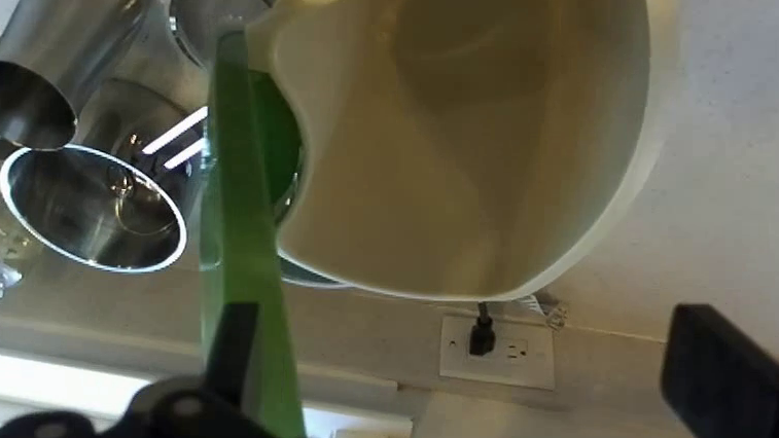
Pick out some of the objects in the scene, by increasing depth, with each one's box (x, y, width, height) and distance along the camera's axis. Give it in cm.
- stainless steel cup: [0, 79, 202, 193]; 77.5 cm
- black power plug: [468, 302, 28, 54]; 81.7 cm
- white power outlet: [439, 316, 116, 74]; 82.1 cm

